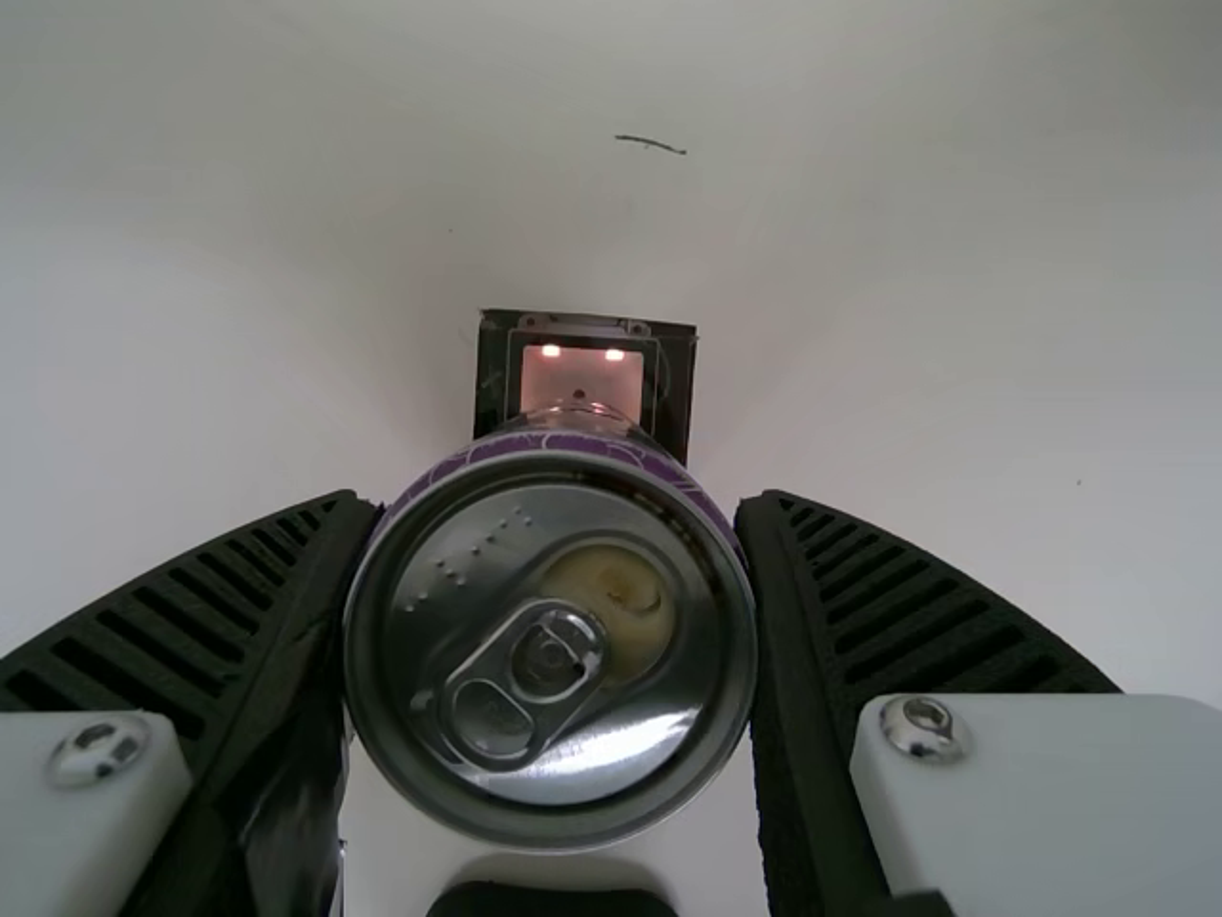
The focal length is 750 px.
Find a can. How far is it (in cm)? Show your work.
Location: (548, 619)
Opposite edges: (367, 746), (734, 535)
Size in the image = √((734 - 367)² + (746 - 535)²) = 423 px
True size ≈ 5.7 cm
Depth = focal length · true size / size in the image = 750 · 5.7 / 423 = 10.1 cm
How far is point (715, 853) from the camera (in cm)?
26.5
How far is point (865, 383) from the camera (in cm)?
24.9
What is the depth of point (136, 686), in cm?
7.8
